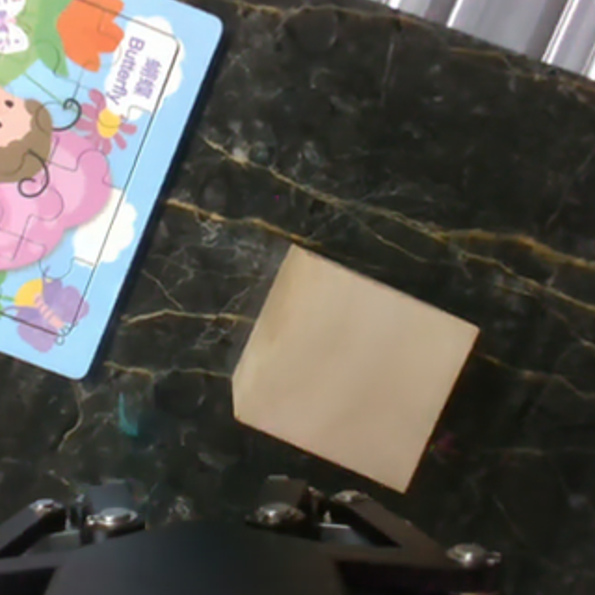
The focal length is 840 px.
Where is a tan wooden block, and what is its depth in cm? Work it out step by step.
Pixel: (356, 354)
Edges: (311, 453), (385, 286)
Apparent span = sqrt((385 - 311)^2 + (453 - 286)^2) = 183 px
Actual span ≈ 5.8 cm
Depth = focal length * actual span / apparent span = 840 * 5.8 / 183 = 26.6 cm
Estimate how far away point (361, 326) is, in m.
0.266
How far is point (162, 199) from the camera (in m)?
0.325
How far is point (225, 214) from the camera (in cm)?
32.4
